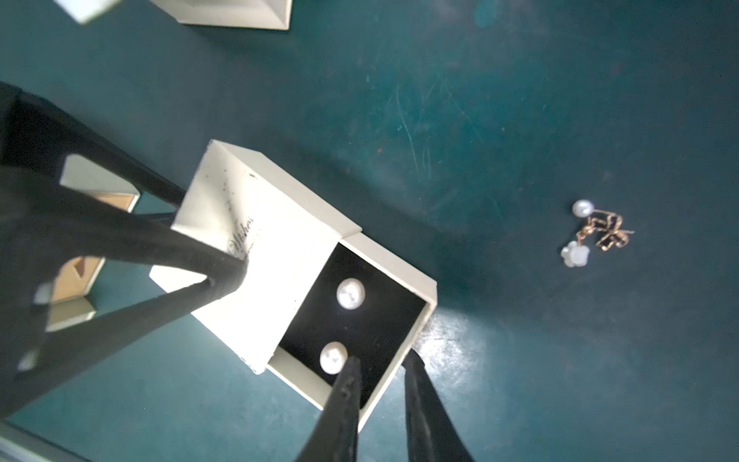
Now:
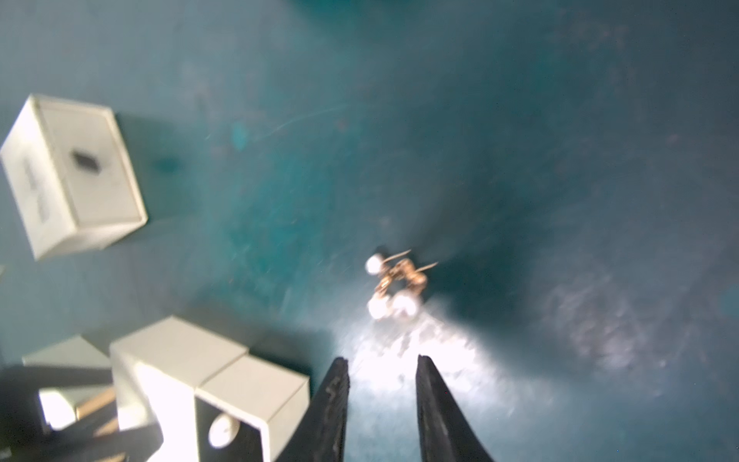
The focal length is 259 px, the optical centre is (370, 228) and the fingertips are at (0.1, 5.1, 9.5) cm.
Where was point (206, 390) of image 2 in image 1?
[351, 244]
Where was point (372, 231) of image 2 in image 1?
[588, 179]
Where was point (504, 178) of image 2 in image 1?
out of view
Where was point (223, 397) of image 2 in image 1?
[374, 259]
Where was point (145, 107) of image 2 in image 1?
out of view
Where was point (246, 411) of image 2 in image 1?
[406, 282]
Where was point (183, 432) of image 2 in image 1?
[296, 279]
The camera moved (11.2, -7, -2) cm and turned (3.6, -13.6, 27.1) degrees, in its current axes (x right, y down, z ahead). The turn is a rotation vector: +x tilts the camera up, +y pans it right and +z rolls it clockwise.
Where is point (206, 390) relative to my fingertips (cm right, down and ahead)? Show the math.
Match in image 1: (351, 244)
Lens distortion: small
Without the rotation = (351, 244) rotated by (-3.6, 13.6, -27.1) degrees = (424, 253)
Parallax in x = 424 - 206 = 218 px
Pixels from centre = 424 - 370 = 54 px
Depth = (focal length · move right - pixels from centre · move ahead) / parallax = (259 · 11.2 - 54 · (-2)) / 218 = (2900.8 - (-108)) / 218 = 3008.8 / 218 = 13.8 cm
Right of the camera ≈ -8.8 cm
Down from the camera ≈ 8.1 cm
From the fingertips = (right, down, depth) - fingertips = (-8.8, 8.1, 13.8) - (0.1, 5.1, 9.5) = (-8.9, 3.0, 4.3) cm
Would closing now pinch that exact spot? no
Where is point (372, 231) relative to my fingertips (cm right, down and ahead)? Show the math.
Match in image 1: (588, 179)
Lens distortion: small
Without the rotation = (588, 179) rotated by (-3.6, 13.6, -27.1) degrees = (651, 53)
Parallax in x = 651 - 372 = 279 px
Pixels from centre = 651 - 370 = 281 px
Depth = (focal length · move right - pixels from centre · move ahead) / parallax = (259 · 11.2 - 281 · (-2)) / 279 = (2900.8 - (-562)) / 279 = 3462.8 / 279 = 12.4 cm
Right of the camera = (x - centre x) · depth / focal length = (372 - 370) · 12.4 / 259 = 0.1 cm
Down from the camera = (y - centre y) · depth / focal length = (231 - 228) · 12.4 / 259 = 0.1 cm
From the fingertips = (right, down, depth) - fingertips = (0.1, 0.1, 12.4) - (0.1, 5.1, 9.5) = (0.0, -5.0, 2.9) cm
Would closing now pinch that exact spot? no
